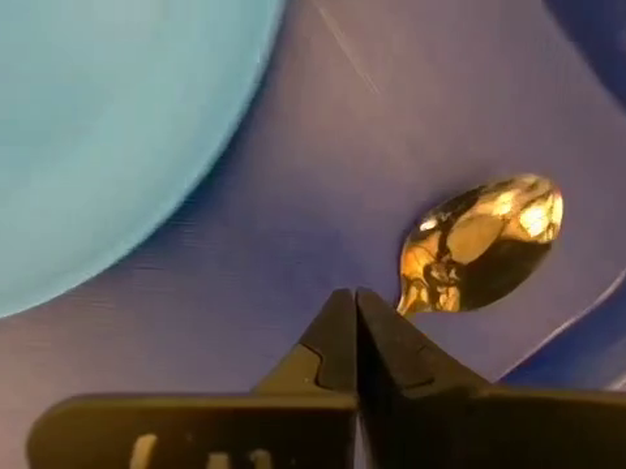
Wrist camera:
Q1. Does the spot at (91, 38) fall at a range of less than 22cm from the camera? (Y/N)
A1. Y

Q2. Tell me how far into the scene the spot at (4, 302) sits, measured from the camera. (Unit: centimetres)
A2. 14.9cm

Q3. What's the z-distance of the spot at (215, 214) from the camera? (Unit: centimetres)
A3. 14.6cm

Q4. Give me the depth of the spot at (185, 422). (Unit: centimetres)
A4. 3.6cm

Q5. Give me the range from the camera to the spot at (69, 269). (Unit: centimetres)
A5. 14.8cm

